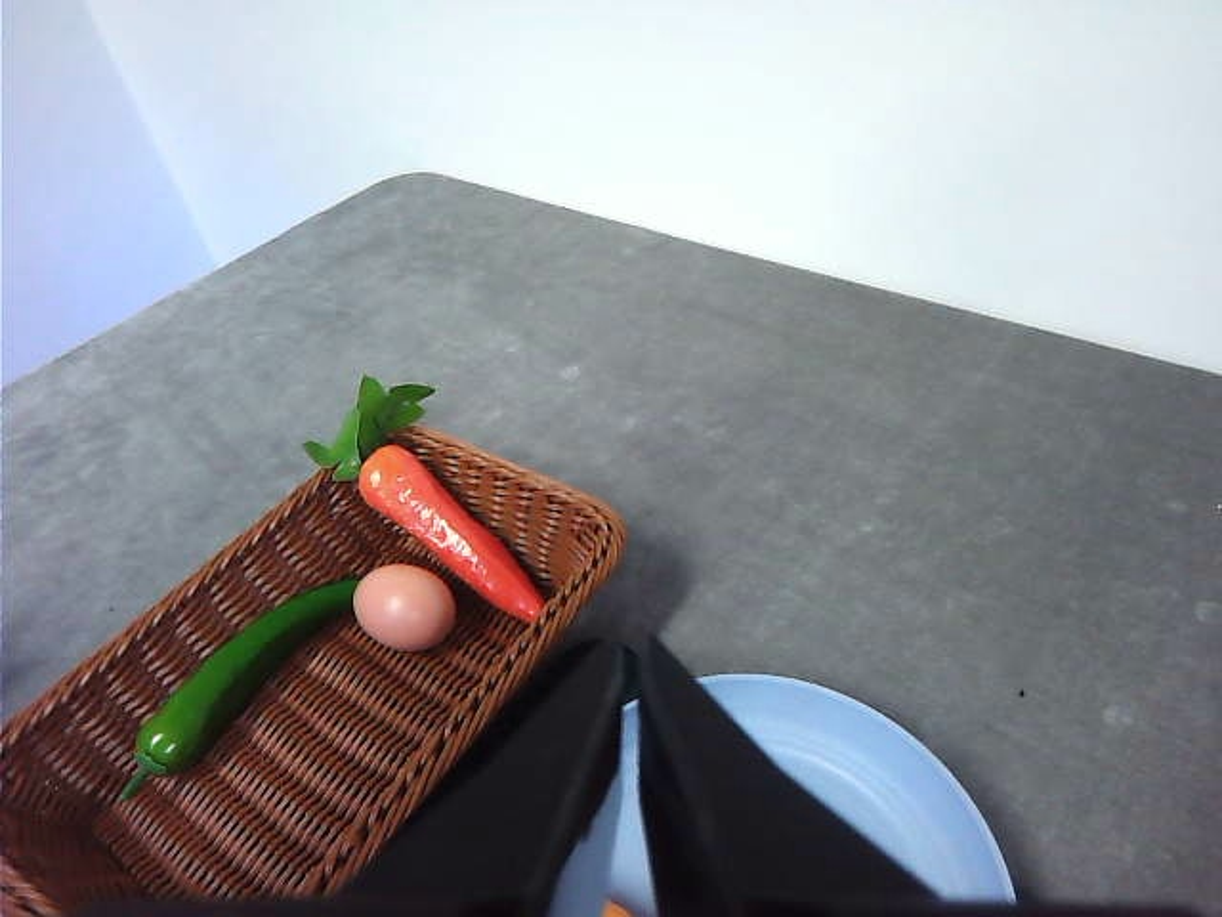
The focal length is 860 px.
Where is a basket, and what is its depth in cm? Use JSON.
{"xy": [340, 746], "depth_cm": 42.7}
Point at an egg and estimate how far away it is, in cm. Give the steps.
Location: (401, 602)
Edge pixels: (354, 607), (453, 607)
Span in pixels = 453 − 354 = 99 px
Physical span ≈ 5.1 cm
Distance = focal length × physical span / span in pixels = 860 × 5.1 / 99 = 44.3 cm
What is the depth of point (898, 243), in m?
0.66
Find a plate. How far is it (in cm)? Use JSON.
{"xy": [833, 744], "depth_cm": 38.6}
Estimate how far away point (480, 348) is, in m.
0.70
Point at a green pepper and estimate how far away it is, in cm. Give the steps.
Location: (176, 736)
Edge pixels: (208, 658), (249, 699)
Span in pixels = √((249 − 208)² + (699 − 658)²) = 58 px
Physical span ≈ 2.8 cm
Distance = focal length × physical span / span in pixels = 860 × 2.8 / 58 = 41.5 cm
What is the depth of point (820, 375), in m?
0.62
